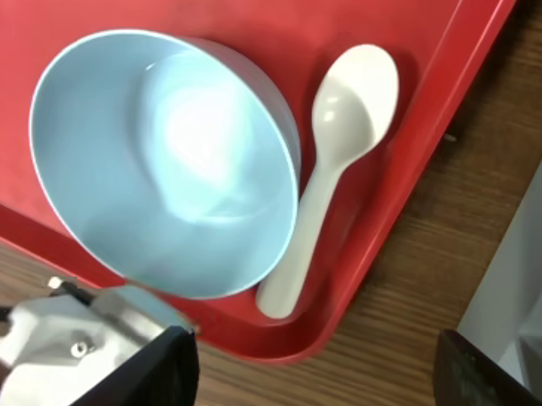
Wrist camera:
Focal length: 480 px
To get the light blue bowl seen at x=168, y=150 centred in the shot as soon as possible, should the camera turn right or left?
[A] left
[B] right
A
Is a right pan the correct fix for the white spoon seen at x=355, y=98 being off-centre?
[A] yes
[B] no
A
Laying a cloth over one half of the frame, right or left, which half leaves the white spoon seen at x=355, y=98 uncovered?
[A] right
[B] left
B
